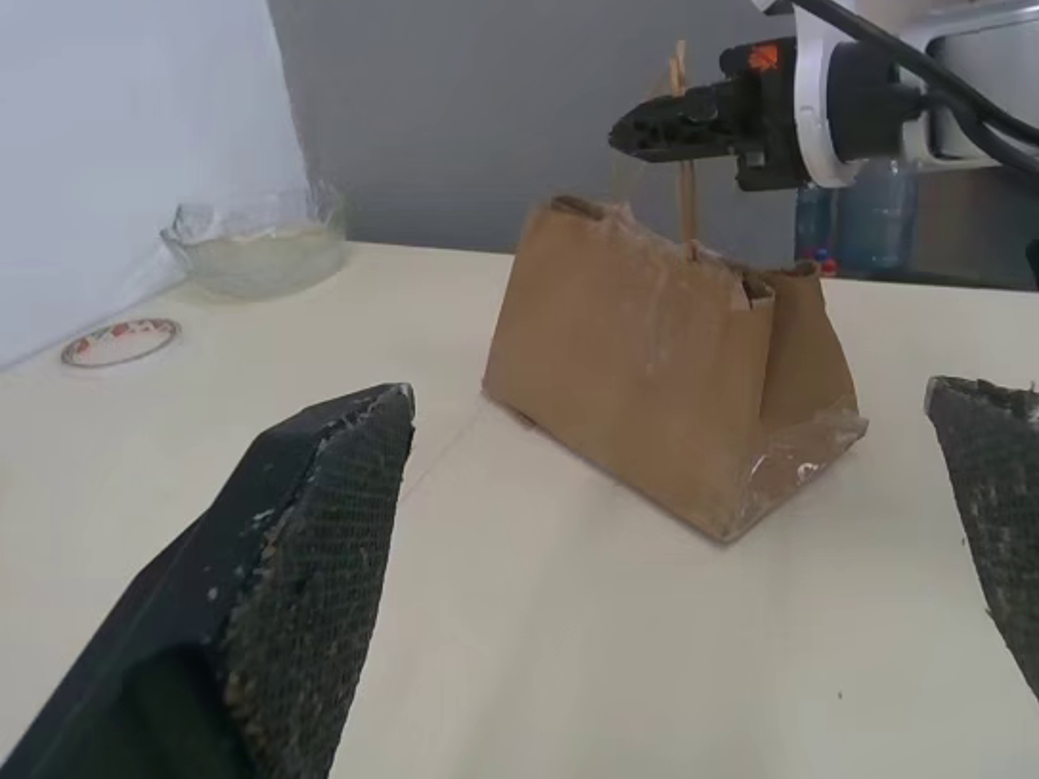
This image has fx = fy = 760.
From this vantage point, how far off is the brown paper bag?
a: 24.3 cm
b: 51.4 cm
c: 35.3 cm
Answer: c
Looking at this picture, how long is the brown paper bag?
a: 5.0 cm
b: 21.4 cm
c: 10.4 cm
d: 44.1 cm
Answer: b
